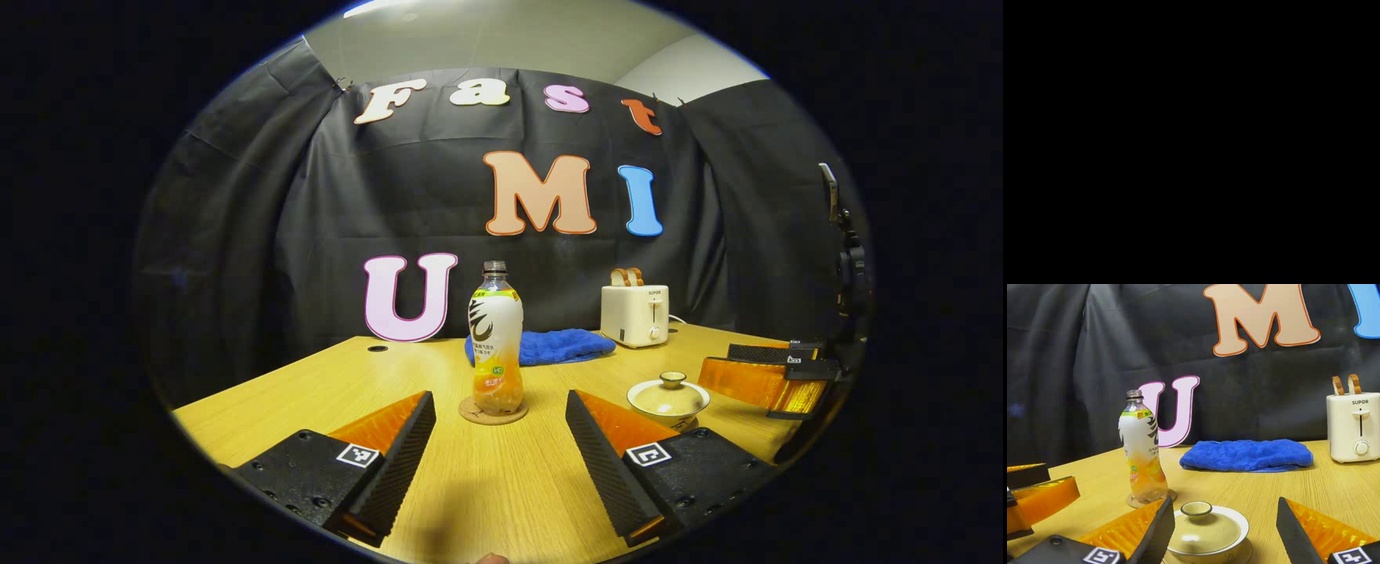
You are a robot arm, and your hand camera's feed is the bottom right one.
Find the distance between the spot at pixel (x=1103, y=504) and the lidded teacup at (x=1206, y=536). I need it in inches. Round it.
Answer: 11 inches
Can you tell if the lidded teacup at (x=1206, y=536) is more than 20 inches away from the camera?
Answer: nope
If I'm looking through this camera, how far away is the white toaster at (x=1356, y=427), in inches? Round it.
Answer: 14 inches
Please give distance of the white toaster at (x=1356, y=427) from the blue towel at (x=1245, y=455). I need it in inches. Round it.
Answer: 11 inches
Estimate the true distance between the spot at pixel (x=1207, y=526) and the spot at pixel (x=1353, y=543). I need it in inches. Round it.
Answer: 5 inches
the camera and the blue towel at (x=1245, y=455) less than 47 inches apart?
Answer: yep
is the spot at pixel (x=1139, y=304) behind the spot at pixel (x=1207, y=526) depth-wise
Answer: yep
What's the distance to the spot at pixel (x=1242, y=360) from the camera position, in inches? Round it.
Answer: 29 inches
